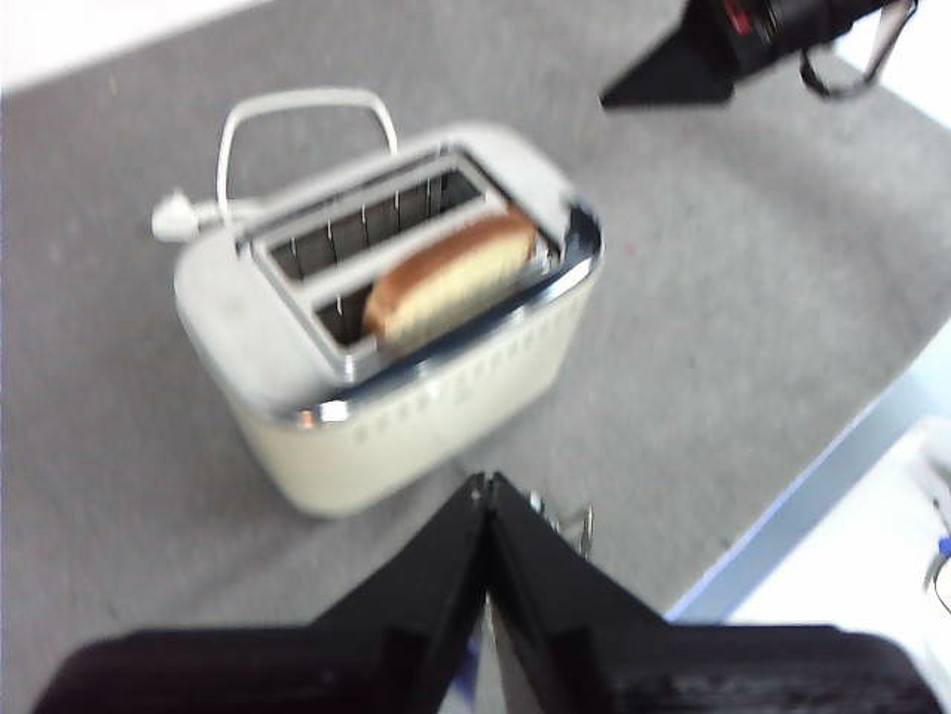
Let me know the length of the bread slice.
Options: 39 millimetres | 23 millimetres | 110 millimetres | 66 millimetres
110 millimetres
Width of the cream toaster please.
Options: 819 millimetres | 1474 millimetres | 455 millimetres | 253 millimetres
253 millimetres
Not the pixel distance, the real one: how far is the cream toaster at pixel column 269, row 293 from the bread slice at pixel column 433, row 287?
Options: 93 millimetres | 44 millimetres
93 millimetres
